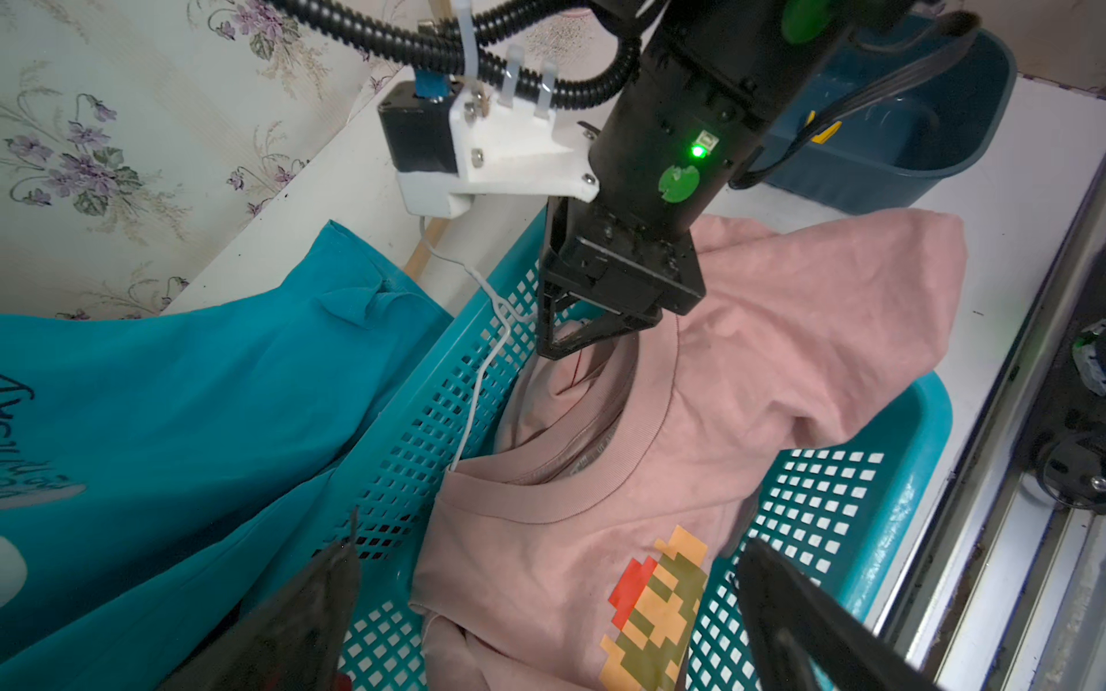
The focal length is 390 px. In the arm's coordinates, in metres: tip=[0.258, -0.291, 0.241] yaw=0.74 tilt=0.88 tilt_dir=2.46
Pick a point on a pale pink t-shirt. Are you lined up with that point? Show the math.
Pale pink t-shirt: at (570, 550)
Going straight down, the gripper lands at: (592, 531)
Error right in the image ≈ -0.015 m
Error up in the image ≈ -0.011 m
Image right, in the arm's axes = (cos(yaw), sin(yaw)) = (cos(0.74), sin(0.74)) = (0.738, 0.674)
Image up, in the arm's axes = (-sin(yaw), cos(yaw)) = (-0.674, 0.738)
Move = error right × image right + error up × image up = -0.015 × (0.738, 0.674) + (-0.011) × (-0.674, 0.738) = (-0.004, -0.018) m
Target = tip + move = (0.258, -0.291) + (-0.004, -0.018) = (0.254, -0.309) m
Distance to move = √((-0.004)² + (-0.018)²) = 0.018 m
Lined up (within 0.02 m)? 0.018 < 0.02, so yes
